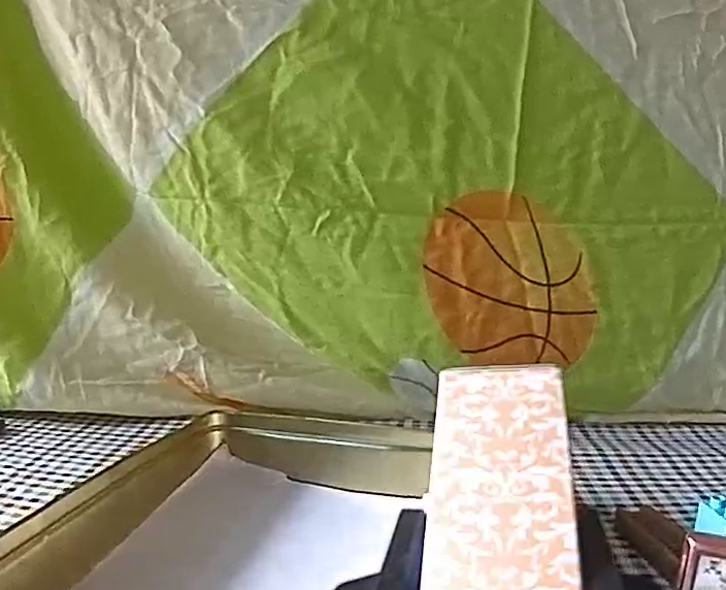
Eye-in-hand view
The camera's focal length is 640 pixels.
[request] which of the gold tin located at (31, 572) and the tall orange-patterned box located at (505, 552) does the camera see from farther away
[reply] gold tin
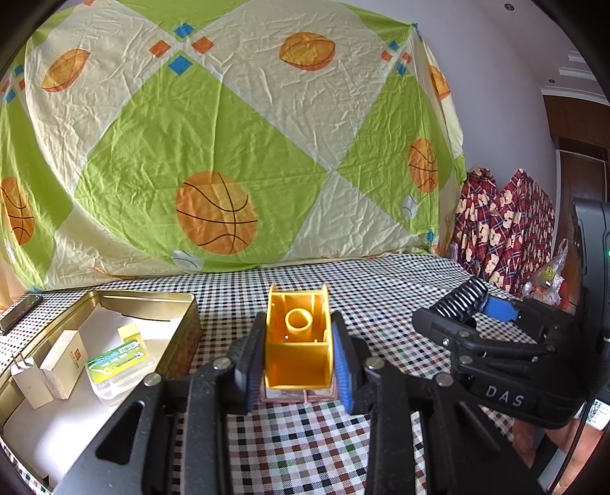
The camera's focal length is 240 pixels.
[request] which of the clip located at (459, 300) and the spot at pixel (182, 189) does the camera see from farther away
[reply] spot at pixel (182, 189)
